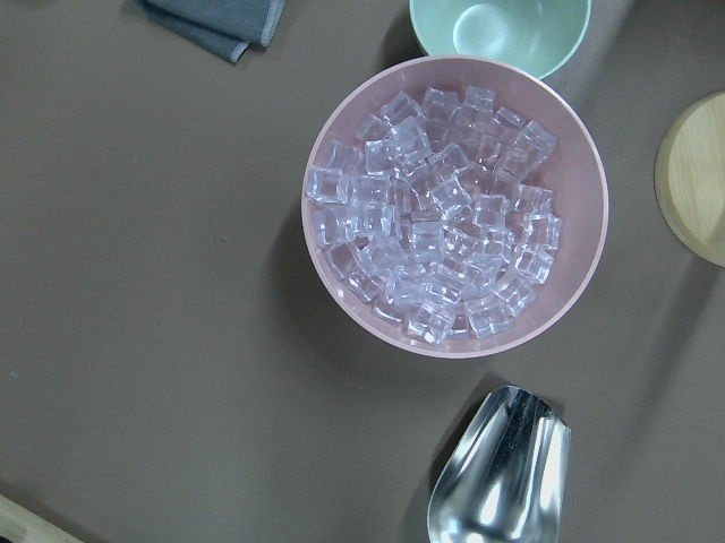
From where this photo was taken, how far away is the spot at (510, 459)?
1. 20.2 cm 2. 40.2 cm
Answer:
2. 40.2 cm
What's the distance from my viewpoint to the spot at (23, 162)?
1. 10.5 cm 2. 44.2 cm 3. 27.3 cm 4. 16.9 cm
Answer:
2. 44.2 cm
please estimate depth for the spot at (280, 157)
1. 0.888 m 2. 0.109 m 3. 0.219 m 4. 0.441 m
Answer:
4. 0.441 m
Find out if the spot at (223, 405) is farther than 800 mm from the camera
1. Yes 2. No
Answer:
2. No
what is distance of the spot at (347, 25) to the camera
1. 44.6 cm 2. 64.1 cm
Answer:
1. 44.6 cm
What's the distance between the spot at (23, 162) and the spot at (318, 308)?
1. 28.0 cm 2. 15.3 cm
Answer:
1. 28.0 cm
